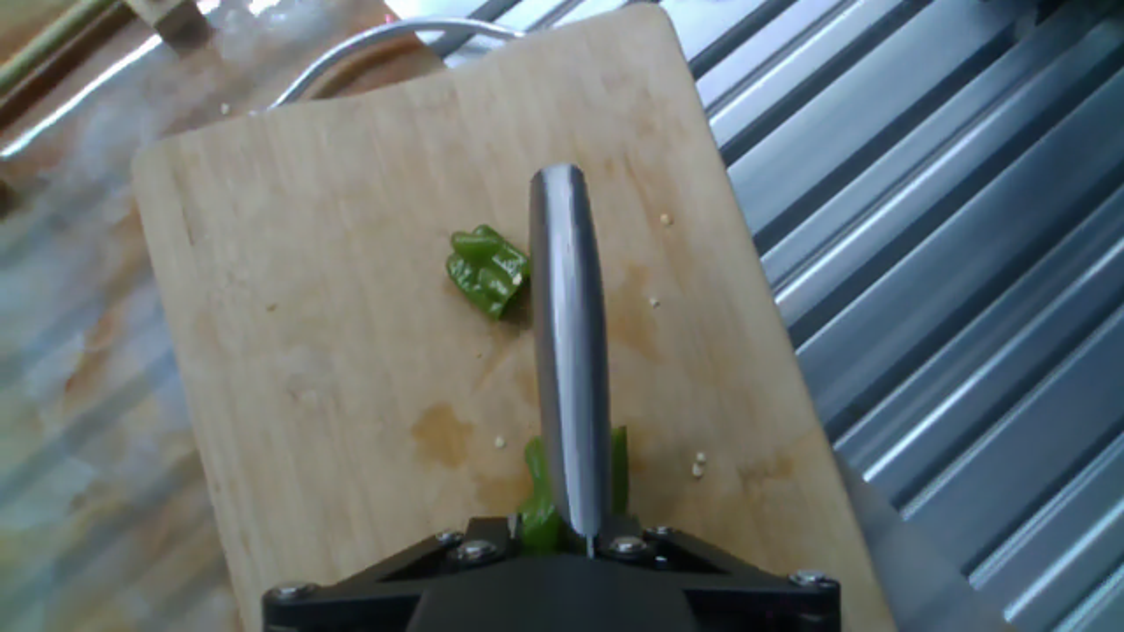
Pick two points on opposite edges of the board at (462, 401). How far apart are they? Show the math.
True size ≈ 23.4 cm
Opposite edges: (206, 474), (777, 313)
Size in pixels = √((777 − 206)² + (474 − 313)²) = 593 px
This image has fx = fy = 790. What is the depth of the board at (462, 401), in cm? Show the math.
Distance from the camera = focal length × true size ÷ size in pixels = 790 × 23.4 ÷ 593 = 31.2 cm
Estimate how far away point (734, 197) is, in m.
0.33
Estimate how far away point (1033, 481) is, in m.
0.34
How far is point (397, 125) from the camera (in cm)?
33.5
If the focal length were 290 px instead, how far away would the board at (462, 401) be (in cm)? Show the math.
Distance from the camera = focal length × true size ÷ size in pixels = 290 × 23.4 ÷ 593 = 11.4 cm
